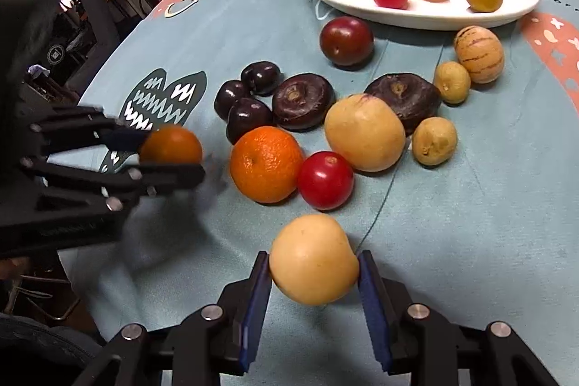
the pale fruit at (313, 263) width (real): 3.4 centimetres
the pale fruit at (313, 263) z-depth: 10.3 centimetres
